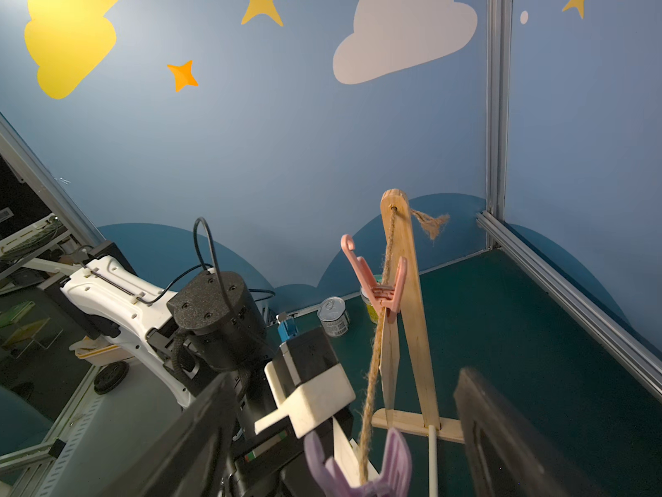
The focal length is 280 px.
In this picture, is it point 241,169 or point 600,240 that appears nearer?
point 600,240

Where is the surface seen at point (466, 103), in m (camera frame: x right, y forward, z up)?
(0.319, 0.627, 0.318)

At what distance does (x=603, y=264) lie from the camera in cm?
49.4

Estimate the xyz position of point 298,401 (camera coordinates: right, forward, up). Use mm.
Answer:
(-18, 164, -80)

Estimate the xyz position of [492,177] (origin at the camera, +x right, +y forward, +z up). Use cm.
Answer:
(42.5, 70.5, 17.4)

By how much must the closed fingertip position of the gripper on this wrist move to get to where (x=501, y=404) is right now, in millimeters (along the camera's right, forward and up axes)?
(42, -22, 6)

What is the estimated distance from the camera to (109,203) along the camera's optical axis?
26.54 inches

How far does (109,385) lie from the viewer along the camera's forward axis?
2.767 feet

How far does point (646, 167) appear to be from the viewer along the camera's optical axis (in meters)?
0.38

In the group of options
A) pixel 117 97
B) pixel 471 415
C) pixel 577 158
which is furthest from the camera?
pixel 117 97

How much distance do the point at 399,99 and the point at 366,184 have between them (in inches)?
7.73

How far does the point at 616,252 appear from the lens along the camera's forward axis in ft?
1.52

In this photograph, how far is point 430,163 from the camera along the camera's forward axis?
0.69 meters

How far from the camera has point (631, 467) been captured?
415 mm

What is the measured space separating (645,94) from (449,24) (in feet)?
1.18

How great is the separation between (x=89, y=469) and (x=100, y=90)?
2.551 ft

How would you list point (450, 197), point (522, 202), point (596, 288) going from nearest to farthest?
point (596, 288) → point (522, 202) → point (450, 197)

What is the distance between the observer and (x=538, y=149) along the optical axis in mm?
553

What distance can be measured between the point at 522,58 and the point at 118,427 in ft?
3.98

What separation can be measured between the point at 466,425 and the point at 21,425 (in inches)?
73.53

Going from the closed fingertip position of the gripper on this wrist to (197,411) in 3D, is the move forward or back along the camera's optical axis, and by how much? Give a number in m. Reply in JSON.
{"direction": "back", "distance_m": 0.019}

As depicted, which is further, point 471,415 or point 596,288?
point 596,288

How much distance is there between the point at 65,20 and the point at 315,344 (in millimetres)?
716

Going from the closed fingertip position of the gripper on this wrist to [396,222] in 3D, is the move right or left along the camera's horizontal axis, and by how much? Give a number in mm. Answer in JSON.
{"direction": "right", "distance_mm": 62}

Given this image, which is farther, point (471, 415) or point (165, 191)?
point (165, 191)

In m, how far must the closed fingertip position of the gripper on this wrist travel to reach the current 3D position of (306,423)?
0.08

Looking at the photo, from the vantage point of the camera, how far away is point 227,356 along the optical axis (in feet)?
0.79
